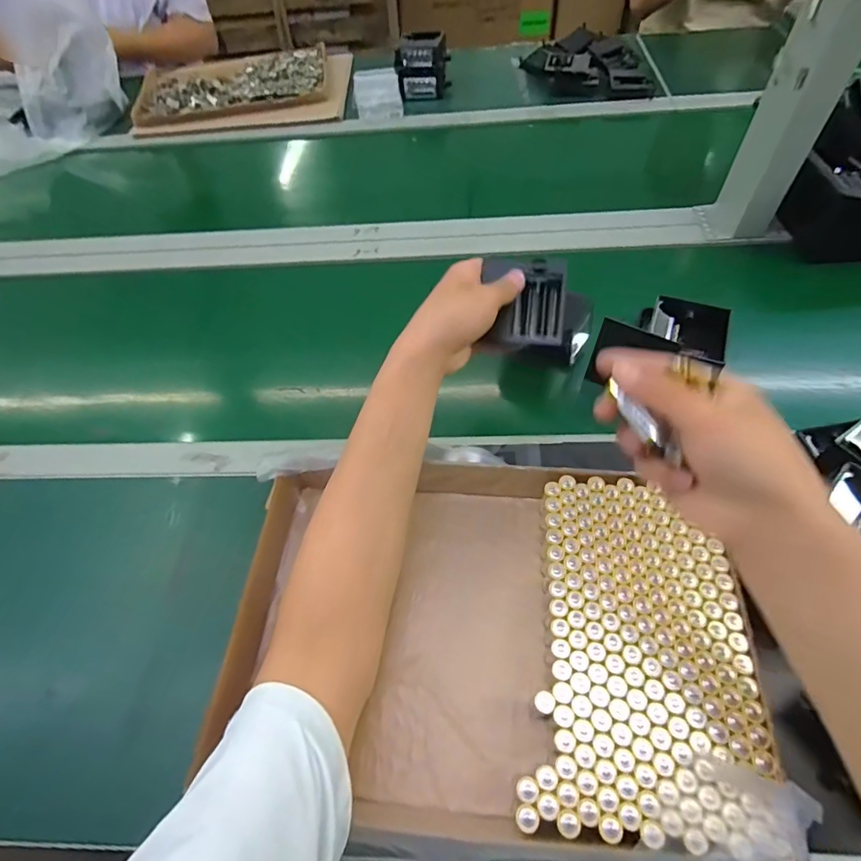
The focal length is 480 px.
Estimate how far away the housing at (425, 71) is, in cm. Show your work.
Endpoints: (421, 32), (421, 101)
Actual span ~ 13.5 cm
Span in pixels = 101 - 32 = 69 px
Depth = focal length * actual span / span in pixels = 480 * 13.5 / 69 = 93.9 cm
